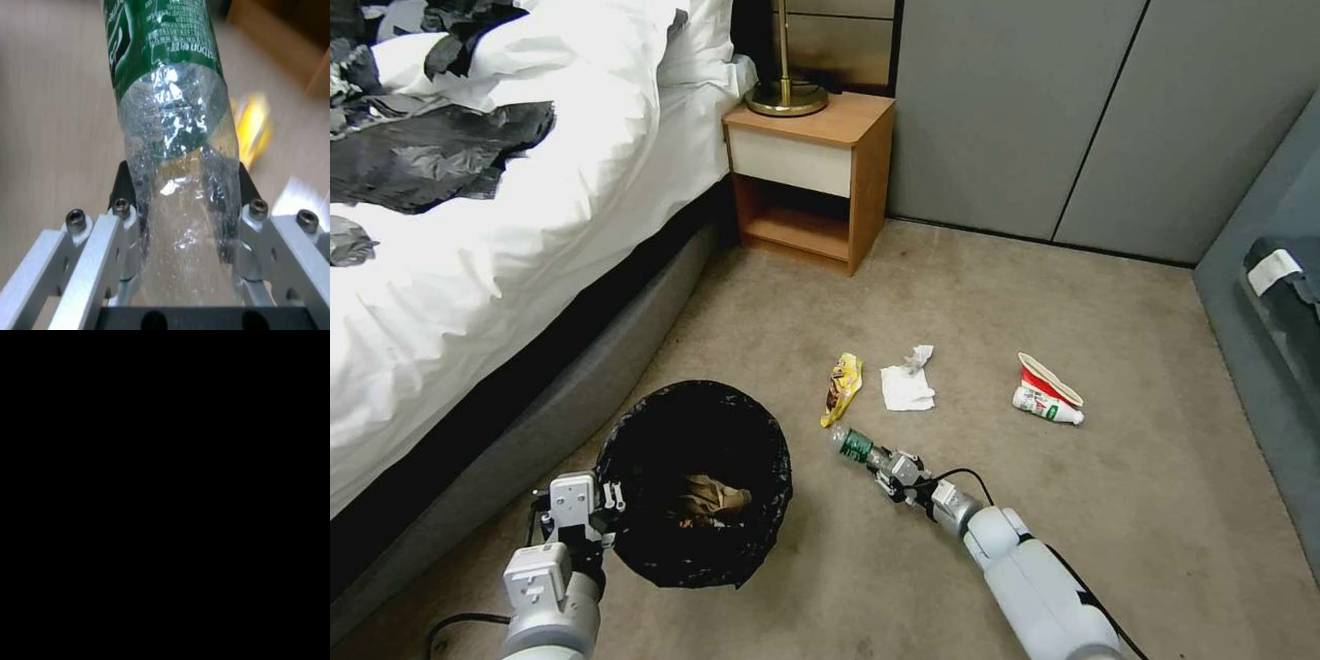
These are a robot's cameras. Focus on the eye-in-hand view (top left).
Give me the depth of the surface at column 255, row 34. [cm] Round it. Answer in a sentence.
The camera sees the surface at column 255, row 34 at a depth of 72 cm.
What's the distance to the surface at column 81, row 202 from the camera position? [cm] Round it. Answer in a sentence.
In camera coordinates, the surface at column 81, row 202 has a depth of 18 cm.
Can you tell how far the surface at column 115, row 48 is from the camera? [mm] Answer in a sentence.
The surface at column 115, row 48 lies at roughly 122 mm from the camera.
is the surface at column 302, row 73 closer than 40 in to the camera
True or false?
true
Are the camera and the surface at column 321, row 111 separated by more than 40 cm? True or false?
true
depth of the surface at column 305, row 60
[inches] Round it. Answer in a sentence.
The surface at column 305, row 60 appears at a camera distance of 23 in.
